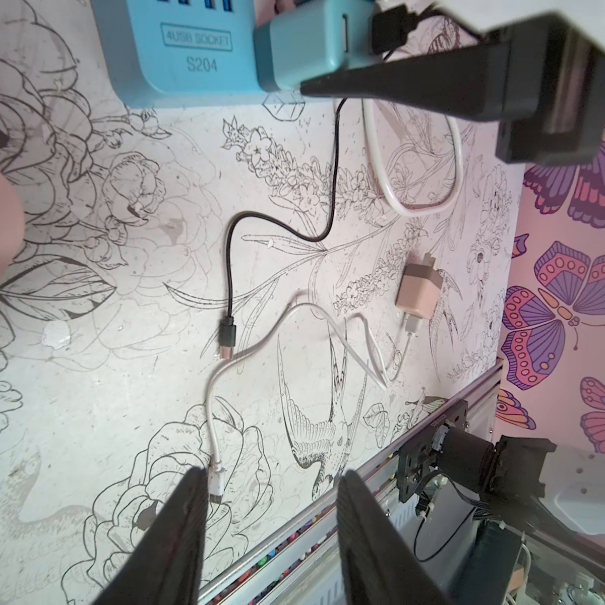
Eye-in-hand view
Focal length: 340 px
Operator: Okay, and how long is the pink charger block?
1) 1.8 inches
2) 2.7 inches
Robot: 2
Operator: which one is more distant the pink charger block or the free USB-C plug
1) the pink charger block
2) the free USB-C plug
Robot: 1
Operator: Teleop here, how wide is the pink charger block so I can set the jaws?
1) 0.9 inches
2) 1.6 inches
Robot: 2
